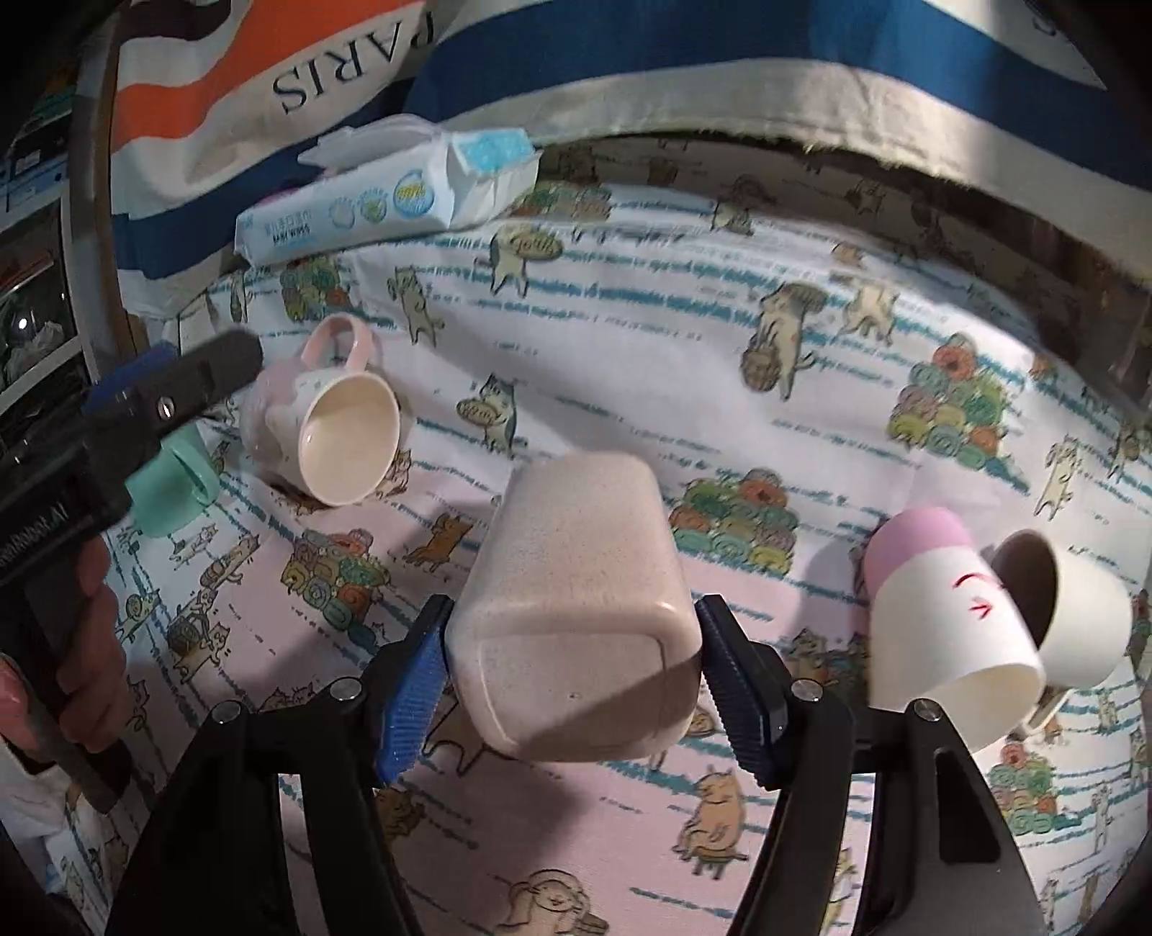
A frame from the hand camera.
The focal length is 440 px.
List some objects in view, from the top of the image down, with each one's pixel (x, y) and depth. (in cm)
- white wet wipes pack: [403, 176]; 17.5 cm
- white mug: [333, 433]; 28.3 cm

